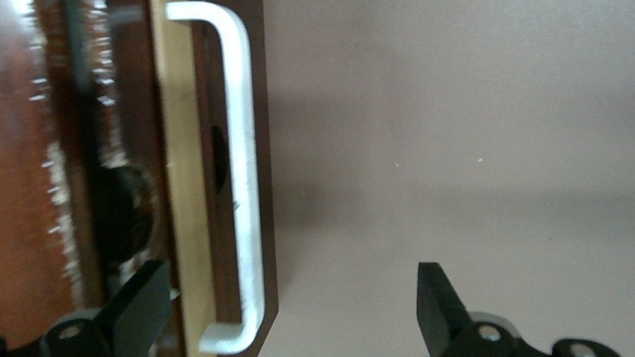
### Do we move right or left to line up with the handle at pixel (240, 176)?
left

### How far forward, along the gripper's axis, is the handle at pixel (240, 176) from the tips of the jaws in m?
0.026 metres

### How far vertically does the handle at pixel (240, 176) sit from the gripper's forward line, in the gripper's own frame in m?
up 0.038 metres

